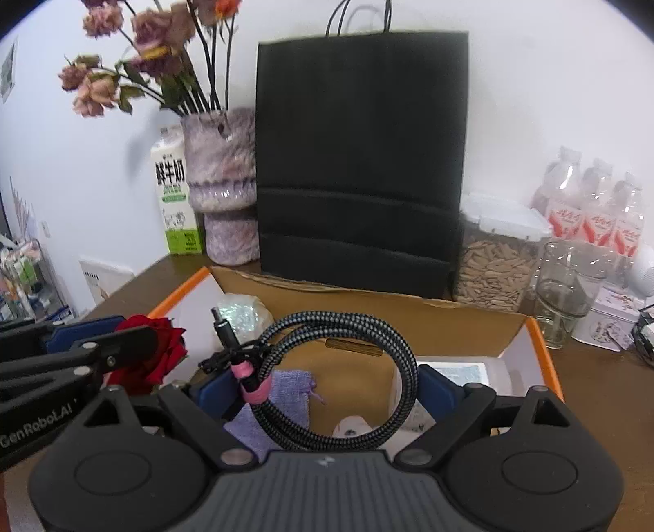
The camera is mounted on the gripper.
**Question:** Point (469,334) — depth?
(1) 8.9 centimetres
(2) 15.3 centimetres
(3) 26.3 centimetres
**Answer:** (3) 26.3 centimetres

**Question:** Distance of the purple cloth at (287,400) from the lens?
(1) 24.5 centimetres
(2) 40.7 centimetres
**Answer:** (1) 24.5 centimetres

**Question:** At what distance from the camera does the open cardboard box at (544,360) appear?
(1) 8.7 centimetres
(2) 40.6 centimetres
(3) 18.8 centimetres
**Answer:** (3) 18.8 centimetres

**Question:** what depth is the black bag at (359,163) at
(1) 32.1 centimetres
(2) 55.4 centimetres
(3) 10.8 centimetres
(4) 18.7 centimetres
**Answer:** (1) 32.1 centimetres

**Question:** What's the camera depth reading for point (181,345)?
(1) 17.7 centimetres
(2) 39.9 centimetres
(3) 26.6 centimetres
**Answer:** (1) 17.7 centimetres

**Question:** How far from the camera would you say point (489,295) is?
(1) 34.8 centimetres
(2) 72.4 centimetres
**Answer:** (1) 34.8 centimetres

**Question:** How far is point (516,223) from me, looking through this camera?
(1) 28.6 centimetres
(2) 60.2 centimetres
**Answer:** (1) 28.6 centimetres

**Question:** In this photo, does point (517,245) lie less than 38 centimetres from the point the shot was taken from?
(1) Yes
(2) No
**Answer:** (1) Yes

